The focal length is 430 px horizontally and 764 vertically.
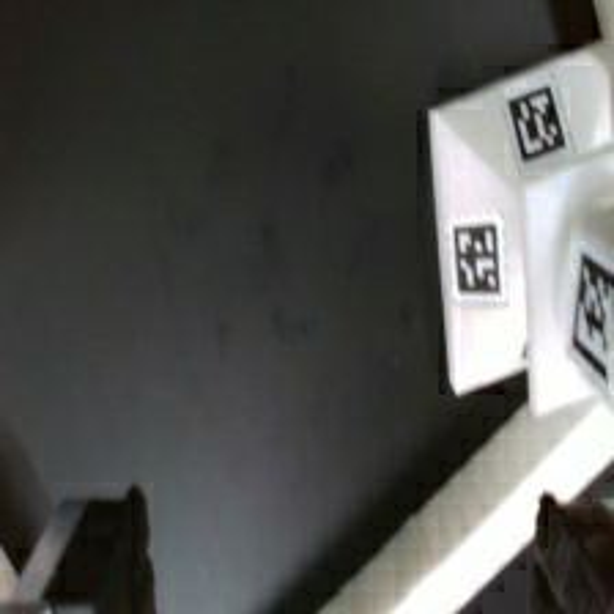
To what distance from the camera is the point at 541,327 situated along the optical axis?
17.1cm

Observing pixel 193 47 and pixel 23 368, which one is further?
pixel 23 368

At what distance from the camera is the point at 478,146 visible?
0.206 meters

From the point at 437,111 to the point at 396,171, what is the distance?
0.025m

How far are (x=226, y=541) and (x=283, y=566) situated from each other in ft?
0.115

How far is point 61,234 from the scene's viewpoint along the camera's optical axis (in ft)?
0.726

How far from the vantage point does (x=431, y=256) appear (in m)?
0.230

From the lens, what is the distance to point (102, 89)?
8.29 inches

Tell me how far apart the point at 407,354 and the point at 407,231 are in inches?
1.53

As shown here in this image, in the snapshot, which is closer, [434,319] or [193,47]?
[193,47]

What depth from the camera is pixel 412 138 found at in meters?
0.220

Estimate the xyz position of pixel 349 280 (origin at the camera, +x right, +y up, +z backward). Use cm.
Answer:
(2.0, 0.6, -23.1)

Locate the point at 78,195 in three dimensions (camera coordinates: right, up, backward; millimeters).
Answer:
(-117, 30, -218)

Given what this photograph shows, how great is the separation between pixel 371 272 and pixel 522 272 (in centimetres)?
7.2

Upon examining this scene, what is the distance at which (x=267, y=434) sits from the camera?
0.243 m

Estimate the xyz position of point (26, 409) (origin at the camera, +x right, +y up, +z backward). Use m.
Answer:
(-0.155, -0.033, -0.236)

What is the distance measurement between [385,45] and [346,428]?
0.117 metres

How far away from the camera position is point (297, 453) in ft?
0.807

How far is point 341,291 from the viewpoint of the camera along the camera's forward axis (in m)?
0.231

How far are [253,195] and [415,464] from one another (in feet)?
0.411
